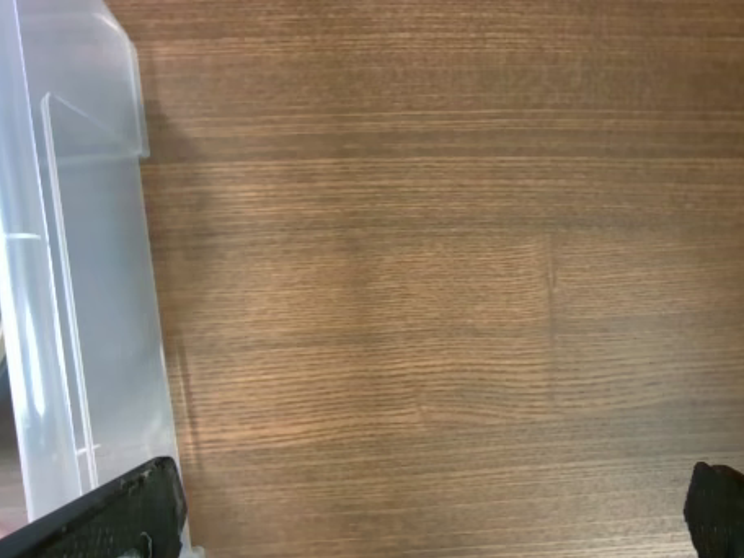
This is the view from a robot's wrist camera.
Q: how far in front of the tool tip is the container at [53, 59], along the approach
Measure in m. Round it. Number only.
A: 0.11
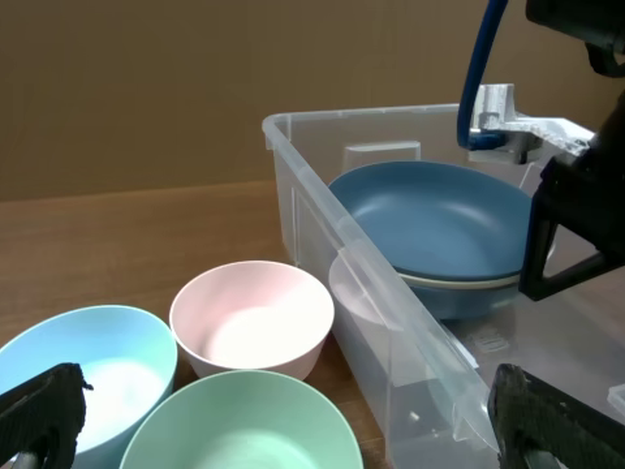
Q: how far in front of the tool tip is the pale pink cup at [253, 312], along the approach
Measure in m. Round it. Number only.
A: 0.22
